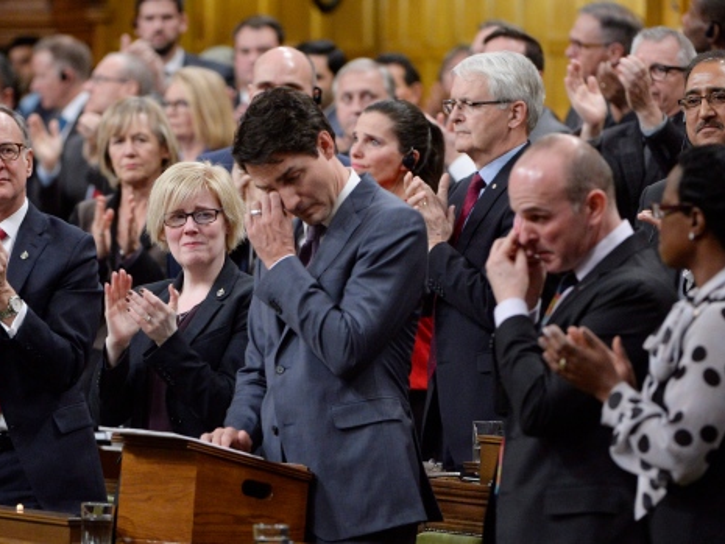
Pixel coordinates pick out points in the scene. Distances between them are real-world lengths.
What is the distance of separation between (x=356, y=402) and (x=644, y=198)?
2.33 meters

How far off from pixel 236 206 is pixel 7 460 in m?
1.48

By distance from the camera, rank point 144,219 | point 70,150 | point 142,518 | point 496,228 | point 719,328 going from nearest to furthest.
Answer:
point 719,328
point 142,518
point 496,228
point 144,219
point 70,150

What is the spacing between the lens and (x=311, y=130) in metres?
7.56

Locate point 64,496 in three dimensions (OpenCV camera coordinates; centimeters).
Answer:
(-80, 60, 896)

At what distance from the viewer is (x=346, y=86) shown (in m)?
14.4

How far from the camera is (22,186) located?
9394 millimetres

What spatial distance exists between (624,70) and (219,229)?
5.14 feet

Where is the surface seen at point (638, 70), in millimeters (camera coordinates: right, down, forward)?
(877, -639, 10677)

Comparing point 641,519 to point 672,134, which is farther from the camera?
point 672,134

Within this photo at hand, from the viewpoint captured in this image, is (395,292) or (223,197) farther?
(223,197)

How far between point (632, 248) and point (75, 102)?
10.6m

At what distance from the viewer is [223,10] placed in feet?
64.5

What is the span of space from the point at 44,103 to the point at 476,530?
9.54m

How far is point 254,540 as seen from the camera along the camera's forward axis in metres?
6.78

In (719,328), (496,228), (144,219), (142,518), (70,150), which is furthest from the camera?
(70,150)

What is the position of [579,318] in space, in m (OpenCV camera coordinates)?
(0.42, 0.09, 6.57)

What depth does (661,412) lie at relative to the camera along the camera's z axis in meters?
6.12

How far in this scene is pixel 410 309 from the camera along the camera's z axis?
7.59m

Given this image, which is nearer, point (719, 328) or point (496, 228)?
point (719, 328)

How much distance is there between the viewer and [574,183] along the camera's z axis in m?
6.61

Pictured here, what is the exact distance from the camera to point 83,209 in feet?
42.8

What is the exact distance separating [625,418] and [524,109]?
13.1ft
